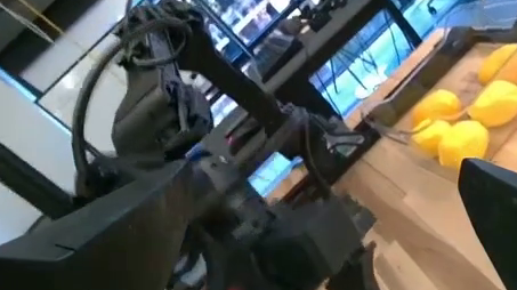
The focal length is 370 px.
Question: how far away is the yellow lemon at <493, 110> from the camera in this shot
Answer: Around 18.6 in.

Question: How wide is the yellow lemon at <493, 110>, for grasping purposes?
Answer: Around 2.5 in.

